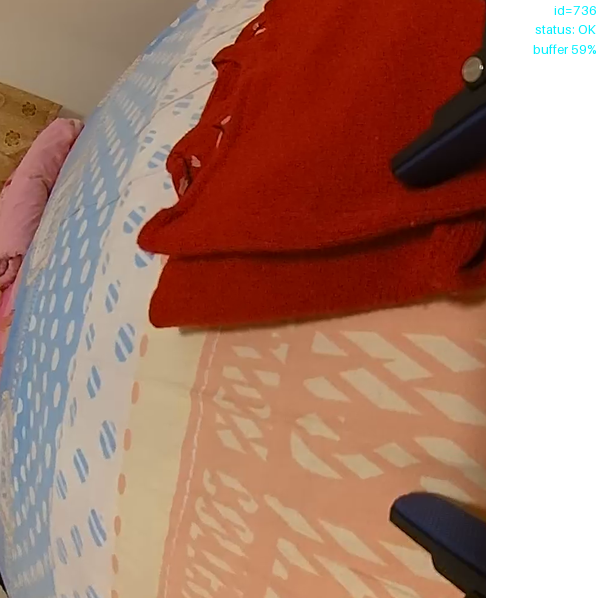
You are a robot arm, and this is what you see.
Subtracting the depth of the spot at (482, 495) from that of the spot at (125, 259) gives 9 in.
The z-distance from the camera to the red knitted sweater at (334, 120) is 6 in.
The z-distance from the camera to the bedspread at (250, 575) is 5 in.
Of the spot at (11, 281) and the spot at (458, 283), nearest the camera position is the spot at (458, 283).
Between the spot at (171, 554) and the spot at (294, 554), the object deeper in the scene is the spot at (171, 554).
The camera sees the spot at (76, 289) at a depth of 17 in.
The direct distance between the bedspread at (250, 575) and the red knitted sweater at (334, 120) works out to 8 in.
